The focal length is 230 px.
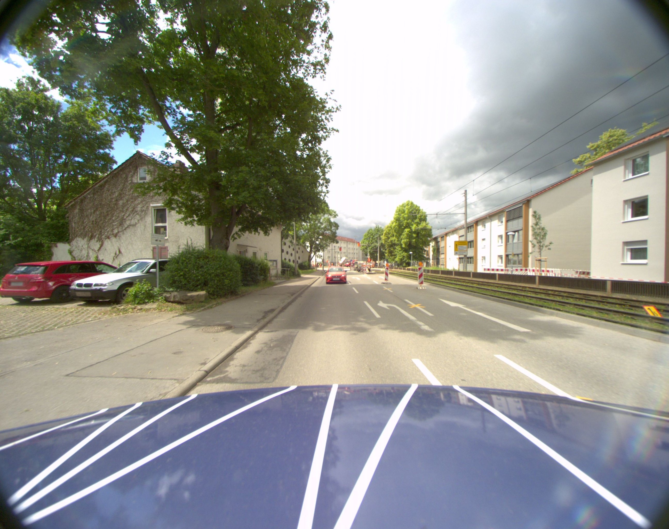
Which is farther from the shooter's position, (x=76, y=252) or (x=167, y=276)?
(x=76, y=252)

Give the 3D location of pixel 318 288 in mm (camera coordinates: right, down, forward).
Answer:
(-1205, 1528, 16534)

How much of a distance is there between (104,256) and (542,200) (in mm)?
37815

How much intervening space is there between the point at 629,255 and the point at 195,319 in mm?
24301

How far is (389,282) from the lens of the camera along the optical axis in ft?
65.4

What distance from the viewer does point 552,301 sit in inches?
406

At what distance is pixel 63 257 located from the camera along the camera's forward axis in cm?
1637

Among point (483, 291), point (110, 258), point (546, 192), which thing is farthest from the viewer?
point (546, 192)

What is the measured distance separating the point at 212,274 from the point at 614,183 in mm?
24614

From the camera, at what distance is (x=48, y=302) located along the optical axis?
9.46 m

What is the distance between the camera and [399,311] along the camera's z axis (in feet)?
27.3

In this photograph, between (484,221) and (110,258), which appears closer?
(110,258)

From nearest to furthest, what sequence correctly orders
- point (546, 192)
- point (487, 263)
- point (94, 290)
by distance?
point (94, 290)
point (546, 192)
point (487, 263)

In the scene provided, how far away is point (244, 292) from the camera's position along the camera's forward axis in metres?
12.1

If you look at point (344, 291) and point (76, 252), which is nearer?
point (344, 291)

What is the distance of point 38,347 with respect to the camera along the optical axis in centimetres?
461

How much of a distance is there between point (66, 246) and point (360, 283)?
2158 cm

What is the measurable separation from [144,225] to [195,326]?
1330 cm

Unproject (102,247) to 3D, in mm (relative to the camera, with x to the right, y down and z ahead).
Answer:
(-15786, -1355, 15880)

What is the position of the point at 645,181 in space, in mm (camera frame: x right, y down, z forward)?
(18238, -5039, 13857)

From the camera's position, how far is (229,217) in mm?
11521

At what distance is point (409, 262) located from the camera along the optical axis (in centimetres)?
6122

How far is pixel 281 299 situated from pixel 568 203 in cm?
2968
